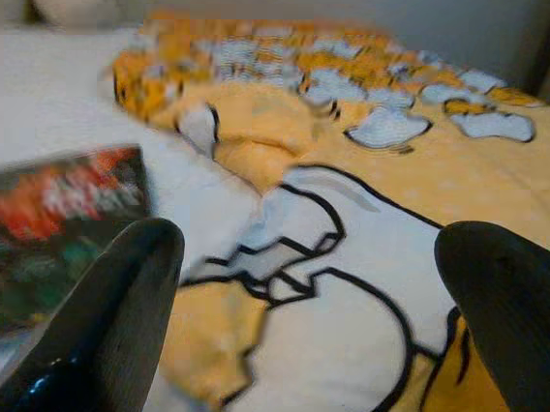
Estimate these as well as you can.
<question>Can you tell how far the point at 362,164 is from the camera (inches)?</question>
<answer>Around 13.2 in.</answer>
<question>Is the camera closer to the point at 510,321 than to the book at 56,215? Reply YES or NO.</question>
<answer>YES.</answer>
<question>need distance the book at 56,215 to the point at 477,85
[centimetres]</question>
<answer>Around 75.8 cm.</answer>
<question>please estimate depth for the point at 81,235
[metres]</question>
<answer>Around 0.310 m.</answer>
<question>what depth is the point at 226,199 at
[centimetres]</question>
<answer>Around 38.0 cm.</answer>
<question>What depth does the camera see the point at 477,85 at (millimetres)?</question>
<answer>Around 755 mm.</answer>
